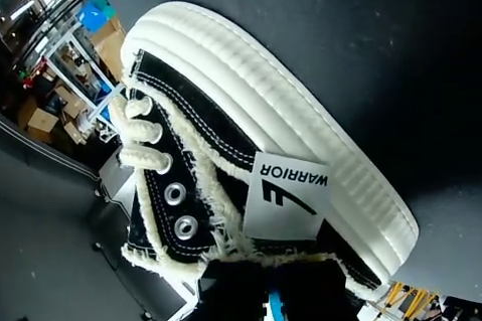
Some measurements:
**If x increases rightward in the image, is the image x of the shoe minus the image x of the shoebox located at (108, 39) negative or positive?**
positive

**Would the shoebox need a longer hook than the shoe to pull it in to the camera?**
yes

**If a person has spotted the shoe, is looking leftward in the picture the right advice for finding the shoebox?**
yes

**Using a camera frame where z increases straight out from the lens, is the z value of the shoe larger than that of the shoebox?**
no

